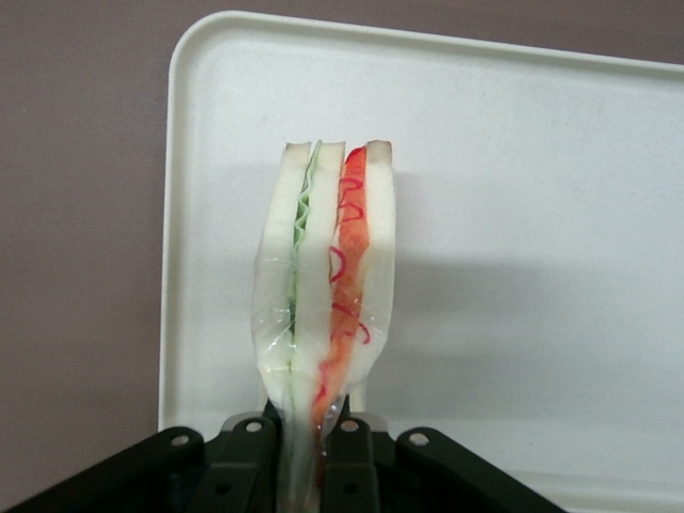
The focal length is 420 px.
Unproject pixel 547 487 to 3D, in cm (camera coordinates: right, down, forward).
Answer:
(13.1, 14.6, 26.5)

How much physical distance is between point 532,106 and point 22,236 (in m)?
0.30

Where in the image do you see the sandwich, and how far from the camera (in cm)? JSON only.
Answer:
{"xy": [326, 289], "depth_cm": 13.2}

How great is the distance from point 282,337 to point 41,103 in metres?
0.20

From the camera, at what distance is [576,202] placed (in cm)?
23.6

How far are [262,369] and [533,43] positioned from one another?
0.716ft

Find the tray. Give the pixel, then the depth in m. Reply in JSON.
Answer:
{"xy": [556, 214], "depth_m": 0.237}

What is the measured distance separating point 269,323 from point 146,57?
17.7cm

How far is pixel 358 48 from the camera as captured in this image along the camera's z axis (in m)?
0.22

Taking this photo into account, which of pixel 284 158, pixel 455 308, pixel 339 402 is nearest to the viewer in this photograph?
pixel 339 402

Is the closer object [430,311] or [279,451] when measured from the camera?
[279,451]

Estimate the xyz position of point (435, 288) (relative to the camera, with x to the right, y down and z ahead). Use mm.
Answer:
(53, 15, 242)

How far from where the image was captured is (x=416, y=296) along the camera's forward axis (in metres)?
0.24

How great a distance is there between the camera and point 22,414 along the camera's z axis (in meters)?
0.25

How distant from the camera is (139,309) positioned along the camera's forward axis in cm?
24.4

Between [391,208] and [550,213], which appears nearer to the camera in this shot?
[391,208]

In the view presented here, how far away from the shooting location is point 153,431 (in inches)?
10.11

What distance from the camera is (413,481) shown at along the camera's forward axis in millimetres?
104

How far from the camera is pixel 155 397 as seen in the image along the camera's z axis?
25.3 centimetres
